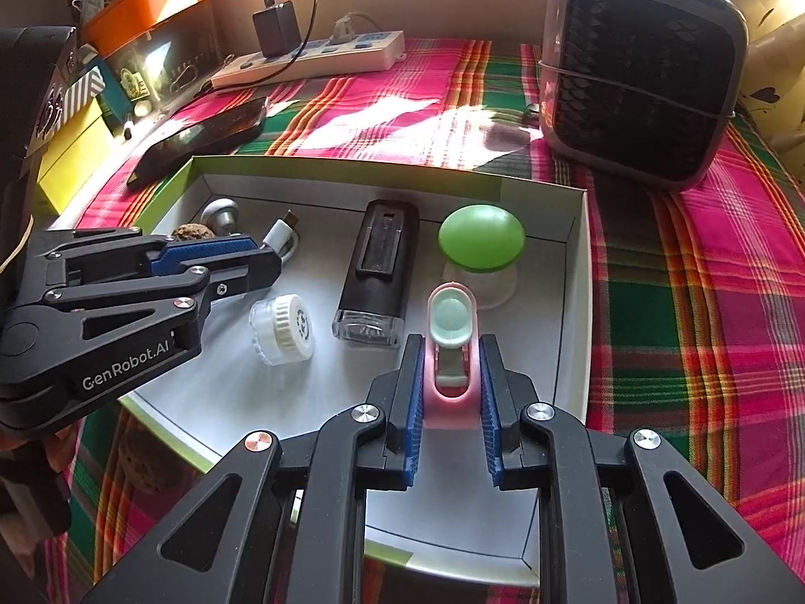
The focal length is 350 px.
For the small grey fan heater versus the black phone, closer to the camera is the small grey fan heater.
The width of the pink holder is 1.7 cm.
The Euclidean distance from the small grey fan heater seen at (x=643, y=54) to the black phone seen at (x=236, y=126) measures 30.9 cm.
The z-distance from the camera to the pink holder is 10.9 cm.
